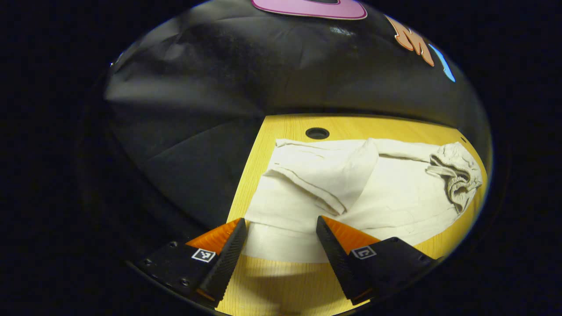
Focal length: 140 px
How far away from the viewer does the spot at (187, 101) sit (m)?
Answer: 0.279
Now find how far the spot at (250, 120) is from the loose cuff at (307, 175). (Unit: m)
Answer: 0.298
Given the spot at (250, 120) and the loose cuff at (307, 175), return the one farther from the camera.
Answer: spot at (250, 120)
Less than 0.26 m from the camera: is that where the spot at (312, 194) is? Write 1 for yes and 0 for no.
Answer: 1
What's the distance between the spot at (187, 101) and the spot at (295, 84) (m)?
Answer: 0.287
